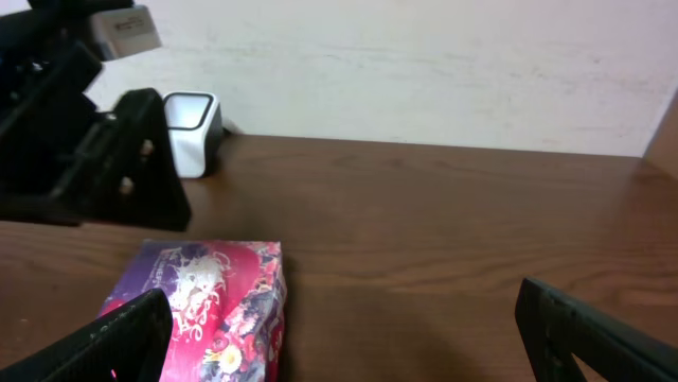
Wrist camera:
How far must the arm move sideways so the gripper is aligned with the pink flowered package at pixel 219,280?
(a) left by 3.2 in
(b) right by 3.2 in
(a) left by 3.2 in

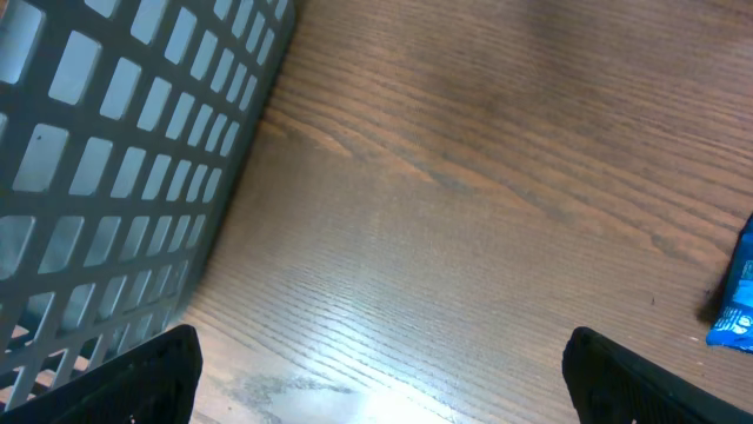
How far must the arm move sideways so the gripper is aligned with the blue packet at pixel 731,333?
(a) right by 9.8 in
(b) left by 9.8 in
(a) right by 9.8 in

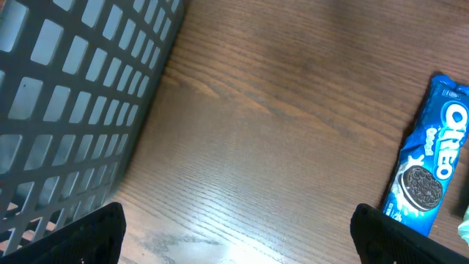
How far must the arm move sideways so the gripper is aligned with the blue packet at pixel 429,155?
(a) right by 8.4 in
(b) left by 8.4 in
(a) right by 8.4 in

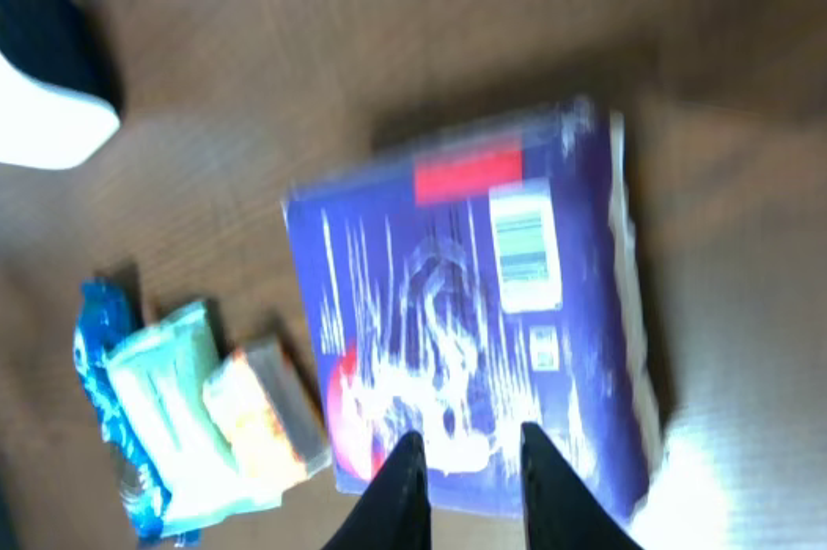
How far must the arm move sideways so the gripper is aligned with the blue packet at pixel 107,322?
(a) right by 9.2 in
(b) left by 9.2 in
(b) left by 9.2 in

